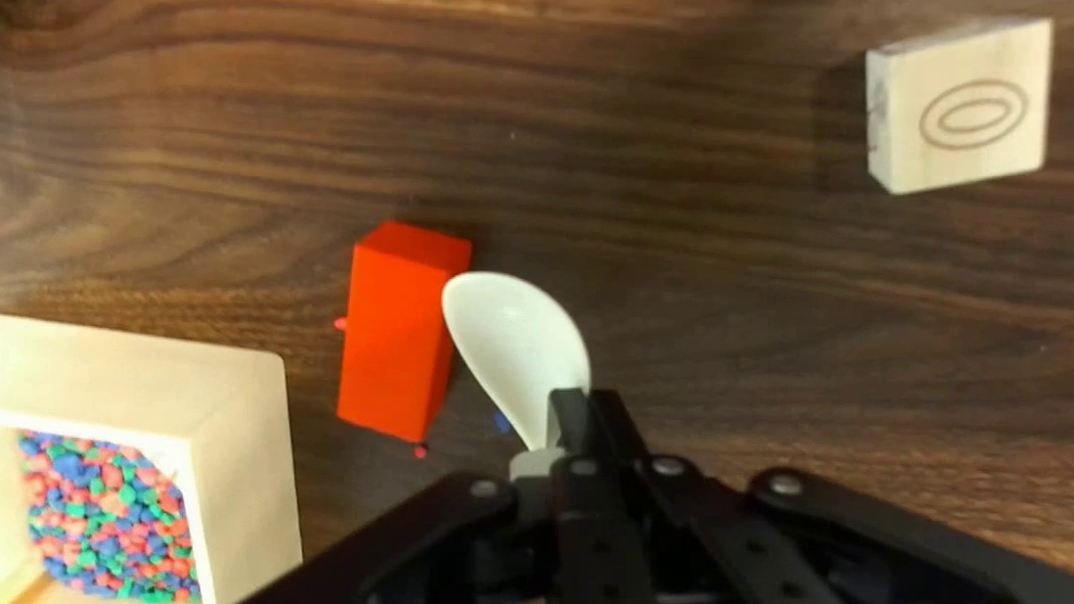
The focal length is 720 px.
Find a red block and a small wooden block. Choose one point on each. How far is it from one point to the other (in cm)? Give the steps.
Red block: at (390, 341), depth ≈ 21.0 cm
Small wooden block: at (967, 110), depth ≈ 16.0 cm
Gap in the image plane ≈ 14.3 cm
Depth gap = 21.0 − 16.0 = 5.0 cm
Total distance = √(gap in the image plane² + depth gap²) = √(14.3² + 5.0²) = 15.1 cm
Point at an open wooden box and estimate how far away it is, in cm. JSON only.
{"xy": [248, 468], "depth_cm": 24.5}
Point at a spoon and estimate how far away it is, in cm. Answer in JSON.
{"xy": [518, 341], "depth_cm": 18.0}
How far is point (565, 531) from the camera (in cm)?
10.1
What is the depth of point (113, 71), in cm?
22.7
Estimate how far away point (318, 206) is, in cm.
23.0
